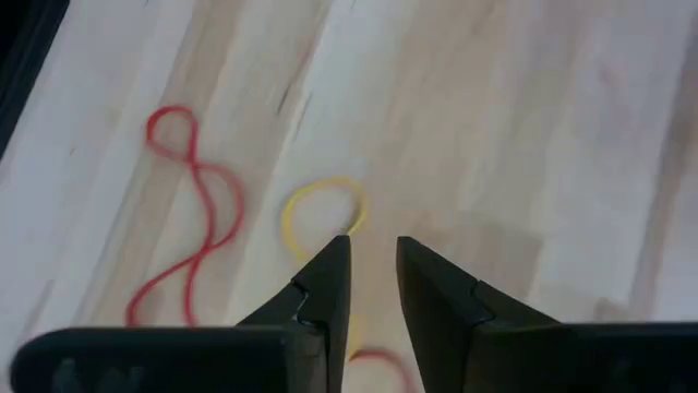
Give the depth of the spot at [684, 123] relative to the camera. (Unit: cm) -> 17.0 cm
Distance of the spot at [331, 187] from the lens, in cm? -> 17.5 cm
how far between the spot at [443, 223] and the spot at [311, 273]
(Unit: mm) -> 107 mm
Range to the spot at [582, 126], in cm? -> 17.3 cm
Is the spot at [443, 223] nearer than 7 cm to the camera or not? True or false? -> false
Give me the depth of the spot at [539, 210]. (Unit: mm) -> 168 mm
